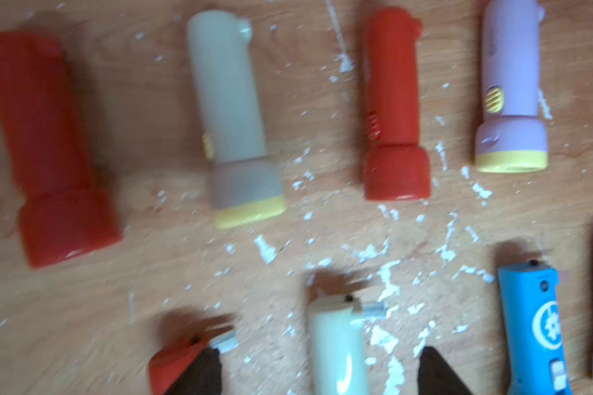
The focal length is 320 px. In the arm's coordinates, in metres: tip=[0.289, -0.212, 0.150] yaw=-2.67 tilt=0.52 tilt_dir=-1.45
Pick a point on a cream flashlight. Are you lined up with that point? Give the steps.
Cream flashlight: pixel (336, 375)
Going straight down, the gripper lands at: (280, 262)
Offset right in the image ≈ 0.033 m
Offset up in the image ≈ -0.063 m
Image right, in the arm's axes = (cos(yaw), sin(yaw)) = (cos(-2.67), sin(-2.67)) = (-0.891, -0.454)
Image up, in the arm's axes = (-sin(yaw), cos(yaw)) = (0.454, -0.891)
Move = offset right * image right + offset up * image up = 0.033 * (-0.891, -0.454) + (-0.063) * (0.454, -0.891) = (-0.058, 0.041) m
Goal = tip + move = (0.289, -0.212) + (-0.058, 0.041) = (0.231, -0.171) m
Length of the move = sqrt((-0.058)^2 + 0.041^2) = 0.071 m
Lined up (within 0.02 m)? 0.071 >= 0.02, so no
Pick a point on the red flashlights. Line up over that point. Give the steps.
Red flashlights: pixel (392, 106)
Going straight down, the gripper lands at: (280, 262)
Offset right in the image ≈ 0.071 m
Offset up in the image ≈ 0.100 m
Image right, in the arm's axes = (cos(yaw), sin(yaw)) = (cos(-2.67), sin(-2.67)) = (-0.891, -0.454)
Image up, in the arm's axes = (-sin(yaw), cos(yaw)) = (0.454, -0.891)
Move = offset right * image right + offset up * image up = 0.071 * (-0.891, -0.454) + 0.100 * (0.454, -0.891) = (-0.018, -0.121) m
Goal = tip + move = (0.289, -0.212) + (-0.018, -0.121) = (0.271, -0.333) m
Length of the move = sqrt((-0.018)^2 + (-0.121)^2) = 0.122 m
Already lined up (within 0.02 m)? 0.122 >= 0.02, so no
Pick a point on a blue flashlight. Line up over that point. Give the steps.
Blue flashlight: pixel (539, 350)
Going straight down, the gripper lands at: (280, 262)
Offset right in the image ≈ 0.185 m
Offset up in the image ≈ -0.061 m
Image right, in the arm's axes = (cos(yaw), sin(yaw)) = (cos(-2.67), sin(-2.67)) = (-0.891, -0.454)
Image up, in the arm's axes = (-sin(yaw), cos(yaw)) = (0.454, -0.891)
Move = offset right * image right + offset up * image up = 0.185 * (-0.891, -0.454) + (-0.061) * (0.454, -0.891) = (-0.193, -0.030) m
Goal = tip + move = (0.289, -0.212) + (-0.193, -0.030) = (0.096, -0.242) m
Length of the move = sqrt((-0.193)^2 + (-0.030)^2) = 0.195 m
Already lined up (within 0.02 m)? 0.195 >= 0.02, so no
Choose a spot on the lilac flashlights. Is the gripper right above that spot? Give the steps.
Lilac flashlights: pixel (512, 82)
Going straight down, the gripper lands at: (280, 262)
Offset right in the image ≈ 0.164 m
Offset up in the image ≈ 0.121 m
Image right, in the arm's axes = (cos(yaw), sin(yaw)) = (cos(-2.67), sin(-2.67)) = (-0.891, -0.454)
Image up, in the arm's axes = (-sin(yaw), cos(yaw)) = (0.454, -0.891)
Move = offset right * image right + offset up * image up = 0.164 * (-0.891, -0.454) + 0.121 * (0.454, -0.891) = (-0.091, -0.182) m
Goal = tip + move = (0.289, -0.212) + (-0.091, -0.182) = (0.198, -0.394) m
Length of the move = sqrt((-0.091)^2 + (-0.182)^2) = 0.203 m
Lined up (within 0.02 m)? 0.203 >= 0.02, so no
